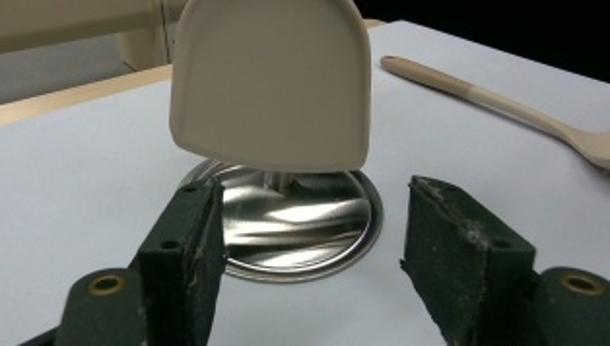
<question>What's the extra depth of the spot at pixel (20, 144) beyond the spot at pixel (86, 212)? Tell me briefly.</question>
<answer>5.7 centimeters more distance.</answer>
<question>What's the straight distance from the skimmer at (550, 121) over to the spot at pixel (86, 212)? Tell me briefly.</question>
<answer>Around 39.9 centimeters, point to point.</answer>
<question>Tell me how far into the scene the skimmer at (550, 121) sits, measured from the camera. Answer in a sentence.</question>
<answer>It's about 39.7 centimeters away.</answer>
